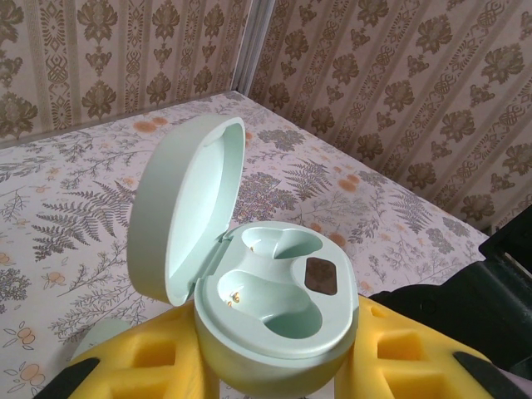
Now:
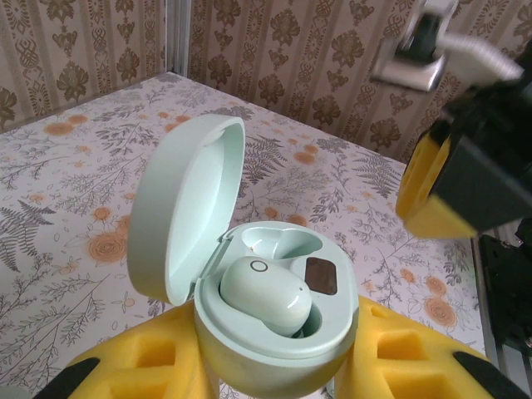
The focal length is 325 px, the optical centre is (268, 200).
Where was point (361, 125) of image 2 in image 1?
[400, 164]
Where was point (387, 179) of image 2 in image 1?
[419, 217]
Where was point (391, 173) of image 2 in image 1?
[424, 212]
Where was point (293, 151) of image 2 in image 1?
[337, 178]
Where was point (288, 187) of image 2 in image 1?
[331, 208]
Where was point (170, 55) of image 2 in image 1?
[237, 76]
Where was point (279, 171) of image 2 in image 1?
[325, 194]
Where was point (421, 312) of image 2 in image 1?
hidden
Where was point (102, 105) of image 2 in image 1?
[179, 111]
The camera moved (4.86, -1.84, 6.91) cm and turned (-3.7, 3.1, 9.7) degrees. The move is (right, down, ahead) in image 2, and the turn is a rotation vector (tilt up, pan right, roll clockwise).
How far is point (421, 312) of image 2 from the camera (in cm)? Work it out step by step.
In image 1: hidden, so can't triangulate
Depth by eye ≈ 38.9 cm
